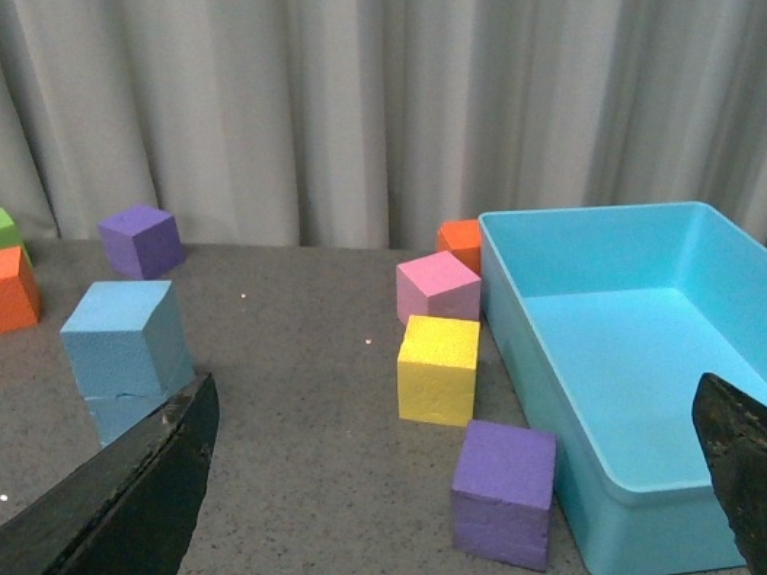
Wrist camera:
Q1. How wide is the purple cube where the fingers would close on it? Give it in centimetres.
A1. 5.9

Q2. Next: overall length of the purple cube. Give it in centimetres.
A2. 8.3

